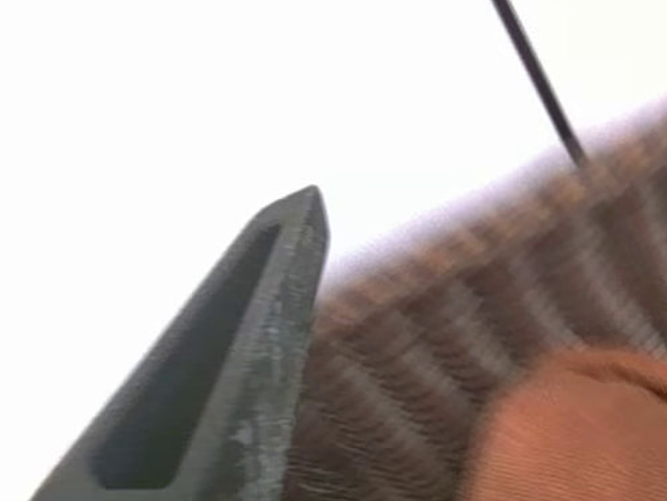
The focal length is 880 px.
Weighing the point at <575, 459> against the point at <321, 466> for camera distance, the nearer is the point at <575, 459>.
Weighing the point at <448, 397> against the point at <92, 485> for camera distance, the nearer is the point at <92, 485>.
The actual distance between the point at <495, 316> and the point at <92, 485> is close to 20.0 cm.
Judging by eye, the point at <495, 316> is 26.7 cm from the camera.
The range from the camera to the point at <429, 363> is 27.7 cm.
The estimated depth of the point at <379, 337> from the camera is 27.0 cm.
